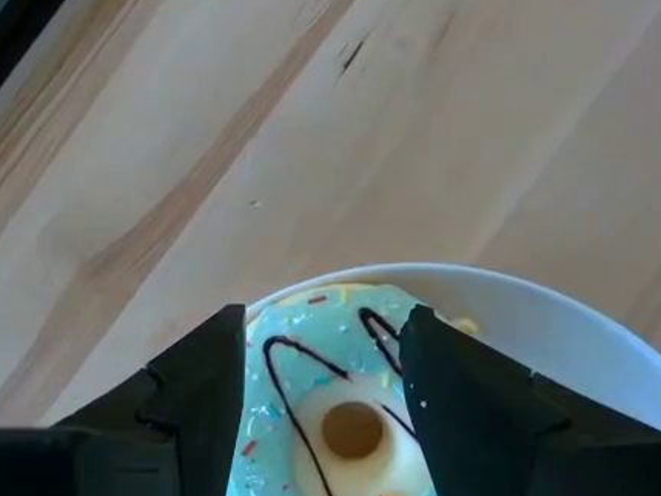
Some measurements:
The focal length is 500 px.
Input: how much deeper in the frame is the surface at (644, 267) than the pale blue donut at pixel (332, 425)
Output: 5.9 cm
Input: For the log: distance between the surface at (644, 267) and the pale blue donut at pixel (332, 425)?
Output: 12.1 cm
Input: I'm trying to tell which is farther from the camera, the surface at (250, 430) or the surface at (444, 87).
Output: the surface at (444, 87)
Input: The surface at (210, 267) is how far from the camera?
Output: 17.5 cm
Input: What depth would a depth sensor at the camera report for the surface at (247, 422)?
Output: 10.7 cm
Input: How far from the camera would you say the surface at (378, 350) is?
Output: 10.9 cm
Input: the camera and the surface at (370, 188) less than 30 cm apart? (Y/N)
Output: Y
